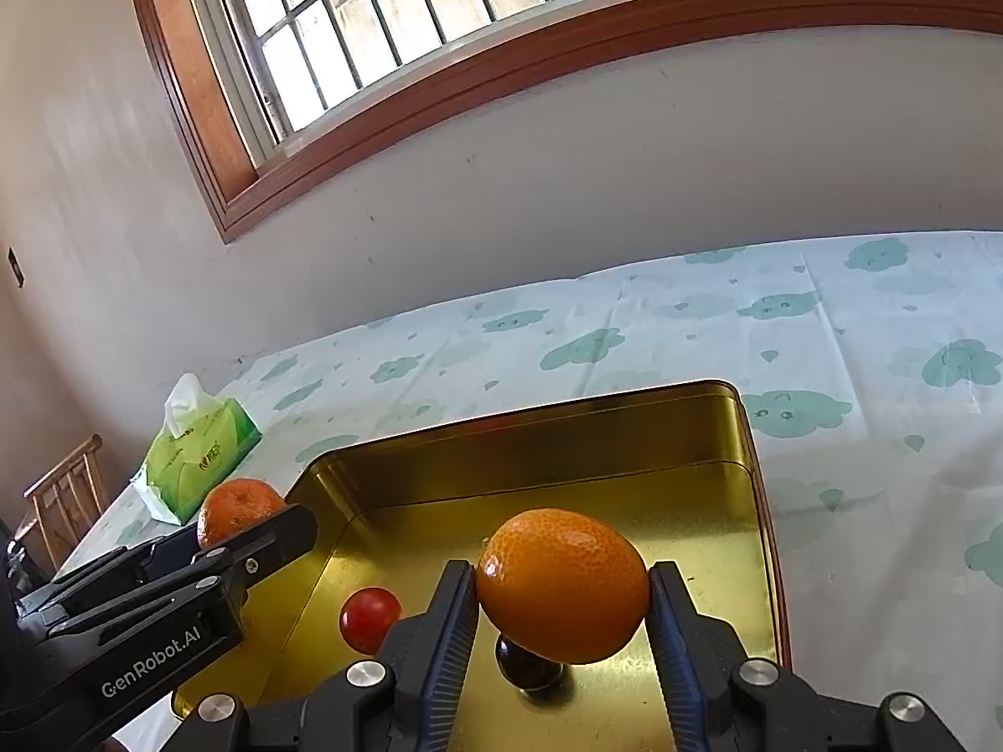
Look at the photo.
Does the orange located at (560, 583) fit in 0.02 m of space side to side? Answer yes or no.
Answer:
no
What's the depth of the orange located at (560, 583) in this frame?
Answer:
0.106 m
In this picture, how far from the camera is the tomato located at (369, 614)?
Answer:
0.204 m
